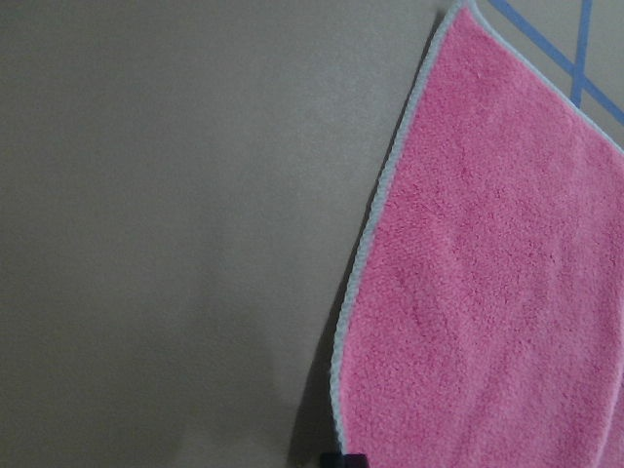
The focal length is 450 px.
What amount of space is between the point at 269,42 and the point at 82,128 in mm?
81

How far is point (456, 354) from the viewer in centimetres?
20.2

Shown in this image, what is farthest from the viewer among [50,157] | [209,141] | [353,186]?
[353,186]

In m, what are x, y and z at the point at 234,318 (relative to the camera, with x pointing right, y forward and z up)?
(-0.028, 0.161, -0.029)

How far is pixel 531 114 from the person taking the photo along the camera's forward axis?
25.4 cm

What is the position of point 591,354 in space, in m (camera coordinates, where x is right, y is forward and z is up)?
(0.152, 0.246, -0.065)

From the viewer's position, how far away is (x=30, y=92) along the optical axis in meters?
0.139

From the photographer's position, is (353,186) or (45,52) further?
(353,186)

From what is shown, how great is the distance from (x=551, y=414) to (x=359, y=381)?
0.116m

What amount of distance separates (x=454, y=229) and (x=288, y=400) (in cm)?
10.9

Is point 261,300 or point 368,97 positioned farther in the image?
point 368,97

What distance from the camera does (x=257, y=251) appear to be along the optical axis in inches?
6.64

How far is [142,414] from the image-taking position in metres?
0.143

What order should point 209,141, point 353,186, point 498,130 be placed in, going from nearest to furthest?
point 209,141 < point 353,186 < point 498,130

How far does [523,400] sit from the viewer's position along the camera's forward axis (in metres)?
0.217

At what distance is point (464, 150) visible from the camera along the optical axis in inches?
8.79

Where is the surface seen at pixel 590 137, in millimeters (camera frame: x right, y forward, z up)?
(172, 279, 61)

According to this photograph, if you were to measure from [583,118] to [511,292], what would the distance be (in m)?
0.134

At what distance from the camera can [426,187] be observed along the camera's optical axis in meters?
0.208

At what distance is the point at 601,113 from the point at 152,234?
296 mm

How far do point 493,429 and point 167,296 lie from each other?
0.514 ft

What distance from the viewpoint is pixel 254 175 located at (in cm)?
17.2

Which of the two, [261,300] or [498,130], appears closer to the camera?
[261,300]
